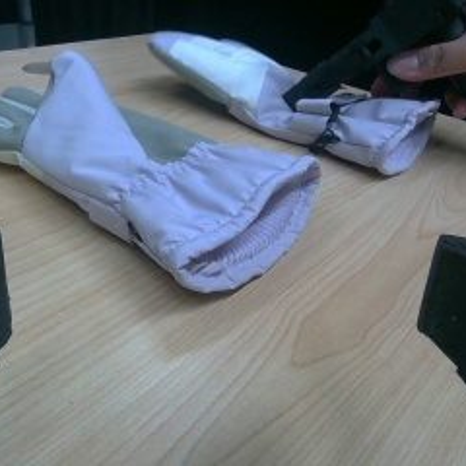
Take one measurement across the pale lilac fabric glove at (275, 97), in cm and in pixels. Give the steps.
Actual span ≈ 21.7 cm
Edges: (168, 65), (425, 142)
Span in the image = √((425 - 168)² + (142 - 65)²) = 268 px
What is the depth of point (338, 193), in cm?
27.0
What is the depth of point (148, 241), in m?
0.18
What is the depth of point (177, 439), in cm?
13.2
